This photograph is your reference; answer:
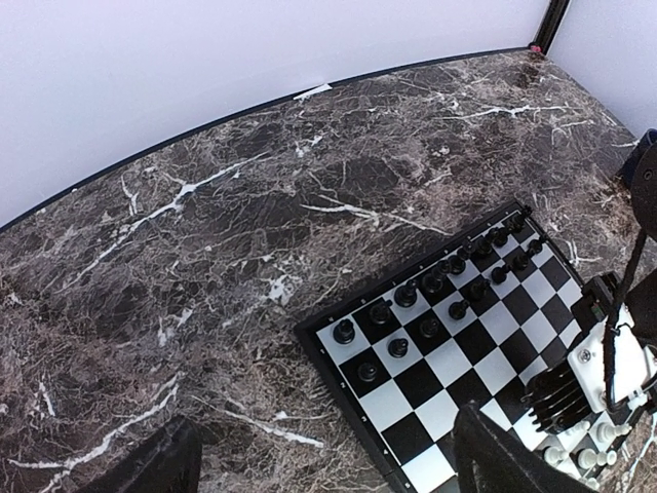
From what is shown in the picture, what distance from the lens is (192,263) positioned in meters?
0.33

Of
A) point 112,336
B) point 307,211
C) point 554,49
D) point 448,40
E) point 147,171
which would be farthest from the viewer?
point 554,49

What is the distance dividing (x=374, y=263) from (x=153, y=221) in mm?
237

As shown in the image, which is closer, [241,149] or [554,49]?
[241,149]

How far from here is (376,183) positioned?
14.90 inches

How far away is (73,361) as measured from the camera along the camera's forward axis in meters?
0.28

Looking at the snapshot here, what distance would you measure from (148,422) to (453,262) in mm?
307

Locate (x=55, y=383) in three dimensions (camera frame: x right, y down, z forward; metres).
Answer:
(-0.260, 0.134, 0.262)

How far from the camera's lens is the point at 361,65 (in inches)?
19.40

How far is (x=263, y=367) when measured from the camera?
0.928ft

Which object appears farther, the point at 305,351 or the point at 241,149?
the point at 241,149

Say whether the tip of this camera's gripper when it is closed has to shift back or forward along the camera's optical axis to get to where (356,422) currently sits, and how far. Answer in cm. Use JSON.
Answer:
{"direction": "forward", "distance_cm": 15.4}

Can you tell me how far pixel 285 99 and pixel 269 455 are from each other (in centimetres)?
44.1

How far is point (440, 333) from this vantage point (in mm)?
280

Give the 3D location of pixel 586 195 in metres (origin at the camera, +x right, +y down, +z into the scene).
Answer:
(0.363, -0.071, 0.381)

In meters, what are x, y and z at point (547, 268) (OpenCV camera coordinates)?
(0.234, 0.021, 0.310)

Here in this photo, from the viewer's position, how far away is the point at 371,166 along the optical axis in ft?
1.28

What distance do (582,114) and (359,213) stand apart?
487 mm

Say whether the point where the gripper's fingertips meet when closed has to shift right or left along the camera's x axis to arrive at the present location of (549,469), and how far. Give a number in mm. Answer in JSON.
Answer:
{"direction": "right", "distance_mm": 47}

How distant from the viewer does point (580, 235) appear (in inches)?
13.75

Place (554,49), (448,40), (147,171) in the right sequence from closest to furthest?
(147,171) → (448,40) → (554,49)

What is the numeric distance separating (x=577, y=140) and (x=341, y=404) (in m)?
0.52

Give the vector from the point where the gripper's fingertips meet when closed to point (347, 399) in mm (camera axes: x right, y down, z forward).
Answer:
(19, 63, 163)

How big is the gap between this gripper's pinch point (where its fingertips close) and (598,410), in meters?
0.14

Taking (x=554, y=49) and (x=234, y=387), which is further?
(x=554, y=49)

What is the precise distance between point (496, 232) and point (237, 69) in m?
0.36

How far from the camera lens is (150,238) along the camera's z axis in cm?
34.3
